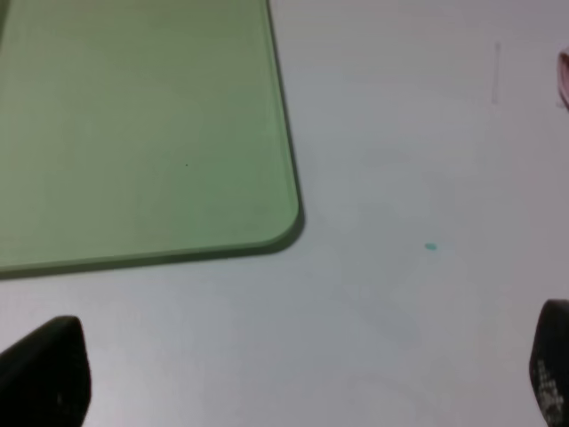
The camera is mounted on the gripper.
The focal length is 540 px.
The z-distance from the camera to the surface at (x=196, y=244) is 40.4 cm.
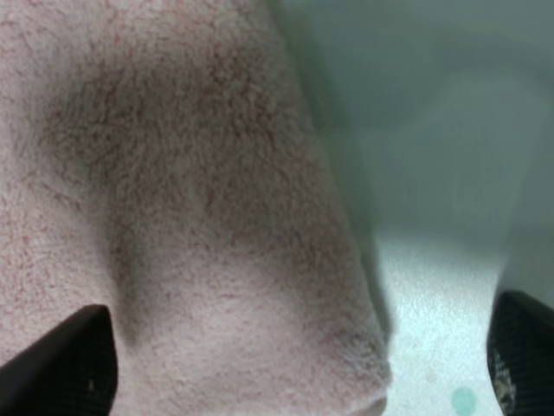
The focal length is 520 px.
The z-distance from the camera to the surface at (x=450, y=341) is 12.2 cm.
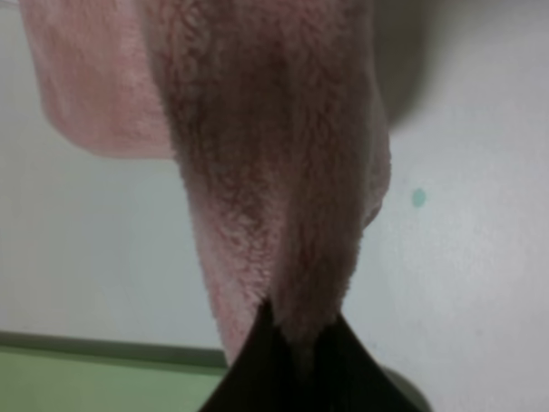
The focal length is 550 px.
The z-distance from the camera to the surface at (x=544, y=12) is 20.1 cm.
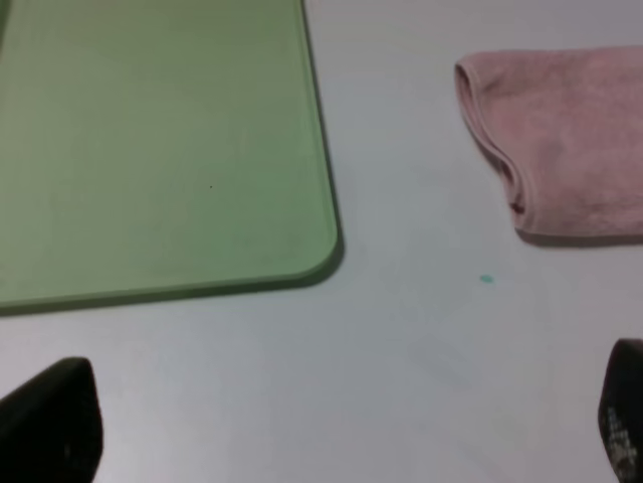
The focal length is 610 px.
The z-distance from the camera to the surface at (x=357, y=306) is 39.5 cm.
